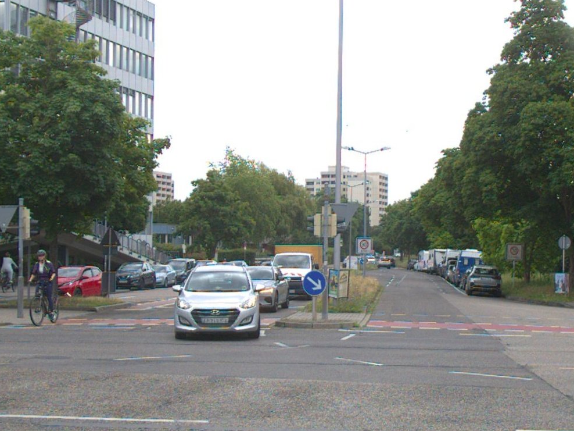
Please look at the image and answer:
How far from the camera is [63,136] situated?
2944cm

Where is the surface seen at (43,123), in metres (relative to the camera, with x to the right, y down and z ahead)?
(-7.53, -2.72, 29.81)

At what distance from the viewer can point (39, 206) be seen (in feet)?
104

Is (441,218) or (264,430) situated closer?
(264,430)

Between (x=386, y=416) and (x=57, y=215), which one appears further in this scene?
(x=57, y=215)

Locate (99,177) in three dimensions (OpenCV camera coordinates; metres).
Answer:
(-6.01, -1.15, 30.56)

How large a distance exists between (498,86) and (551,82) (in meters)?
2.58

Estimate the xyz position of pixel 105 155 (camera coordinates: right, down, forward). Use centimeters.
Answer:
(-580, -184, 3059)

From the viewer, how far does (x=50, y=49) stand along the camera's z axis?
31.1m

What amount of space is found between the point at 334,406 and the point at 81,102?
2229 cm

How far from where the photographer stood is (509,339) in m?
19.1

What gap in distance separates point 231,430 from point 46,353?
8292 mm

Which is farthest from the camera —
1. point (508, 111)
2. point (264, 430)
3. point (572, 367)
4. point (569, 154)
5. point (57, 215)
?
point (508, 111)

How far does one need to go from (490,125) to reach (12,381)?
3635cm

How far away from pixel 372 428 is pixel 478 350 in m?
8.70

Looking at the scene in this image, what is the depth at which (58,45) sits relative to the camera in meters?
32.0

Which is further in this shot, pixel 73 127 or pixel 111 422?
pixel 73 127

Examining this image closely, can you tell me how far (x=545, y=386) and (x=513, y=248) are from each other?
44.0 metres

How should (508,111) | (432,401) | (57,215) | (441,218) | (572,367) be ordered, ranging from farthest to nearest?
(441,218), (508,111), (57,215), (572,367), (432,401)

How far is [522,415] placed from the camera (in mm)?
8915

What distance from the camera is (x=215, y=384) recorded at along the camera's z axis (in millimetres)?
11270

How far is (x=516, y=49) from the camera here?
45.2m

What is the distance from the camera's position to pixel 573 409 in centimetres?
936
